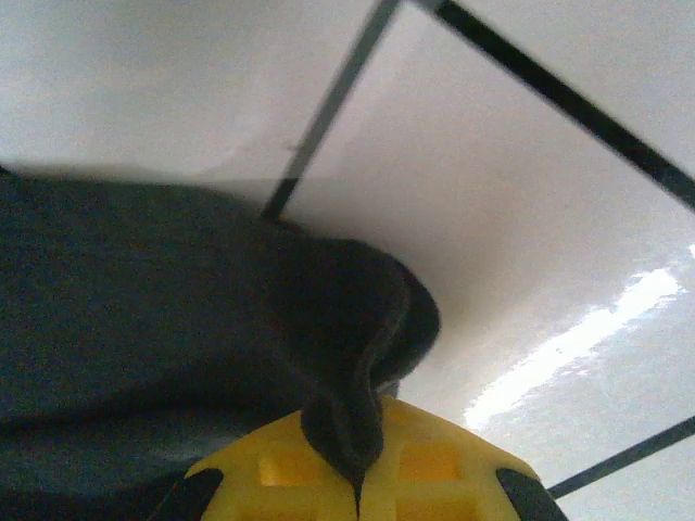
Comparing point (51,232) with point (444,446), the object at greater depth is point (51,232).
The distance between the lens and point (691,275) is 7.7 centimetres.
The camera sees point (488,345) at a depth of 9.8 centimetres.
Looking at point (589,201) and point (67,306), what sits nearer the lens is point (589,201).
